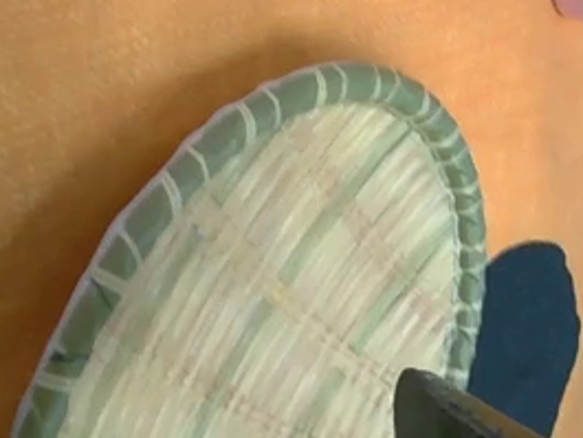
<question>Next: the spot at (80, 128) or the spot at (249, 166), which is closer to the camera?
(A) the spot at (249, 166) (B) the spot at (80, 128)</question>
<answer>(B)</answer>
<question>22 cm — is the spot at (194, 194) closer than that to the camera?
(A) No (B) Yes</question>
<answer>(B)</answer>
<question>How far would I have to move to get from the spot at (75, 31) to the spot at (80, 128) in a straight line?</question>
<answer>1.7 cm.</answer>
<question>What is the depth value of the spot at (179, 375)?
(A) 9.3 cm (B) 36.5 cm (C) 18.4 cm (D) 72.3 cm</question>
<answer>(C)</answer>
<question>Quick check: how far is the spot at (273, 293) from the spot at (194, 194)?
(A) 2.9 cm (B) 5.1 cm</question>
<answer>(B)</answer>
